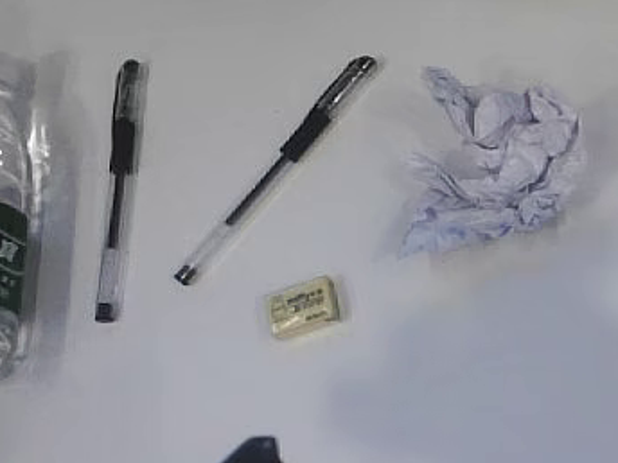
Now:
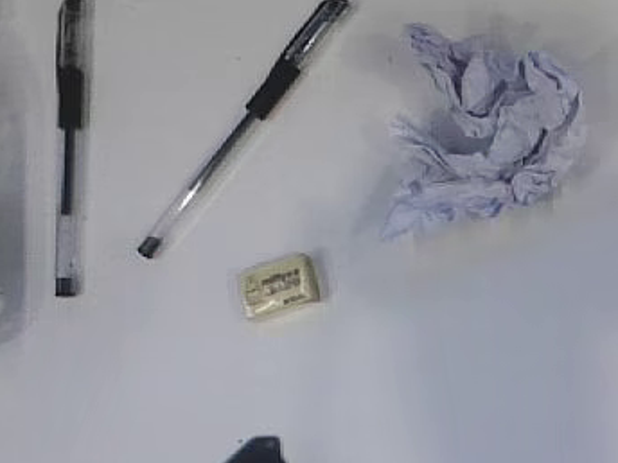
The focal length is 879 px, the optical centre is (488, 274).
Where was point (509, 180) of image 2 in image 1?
[516, 206]
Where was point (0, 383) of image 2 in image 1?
[37, 403]
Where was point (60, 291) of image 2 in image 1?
[100, 316]
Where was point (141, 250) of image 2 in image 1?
[178, 277]
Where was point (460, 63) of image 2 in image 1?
[473, 102]
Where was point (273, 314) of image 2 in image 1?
[297, 332]
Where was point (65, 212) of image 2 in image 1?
[110, 246]
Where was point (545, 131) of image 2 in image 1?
[549, 159]
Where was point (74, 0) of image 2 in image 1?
[132, 64]
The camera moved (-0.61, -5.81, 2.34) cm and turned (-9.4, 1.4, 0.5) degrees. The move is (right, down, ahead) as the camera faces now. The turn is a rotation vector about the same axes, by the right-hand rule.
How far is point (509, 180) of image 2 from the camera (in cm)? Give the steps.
Match in image 1: (516, 206)
Lens distortion: small
With the camera's turn undone = (516, 206) rotated by (9.4, -1.4, -0.5) degrees = (494, 58)
Disparity in y = 58 - 180 = -122 px
Pixels from centre = 58 - 274 = -216 px
Depth = (focal length × move down - pixels from centre × move ahead) / disparity = (879 × (-5.81) - (-216) × 2.34) / (-122) = (-5106.99 - (-505.44)) / (-122) = -4601.55 / (-122) = 37.7 cm
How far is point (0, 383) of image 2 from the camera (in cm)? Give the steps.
Match in image 1: (37, 403)
Lens distortion: small
With the camera's turn undone = (37, 403) rotated by (9.4, -1.4, -0.5) degrees = (15, 263)
Disparity in y = 263 - 383 = -120 px
Pixels from centre = 263 - 274 = -11 px
Depth = (focal length × move down - pixels from centre × move ahead) / disparity = (879 × (-5.81) - (-11) × 2.34) / (-120) = (-5106.99 - (-25.74)) / (-120) = -5081.25 / (-120) = 42.3 cm
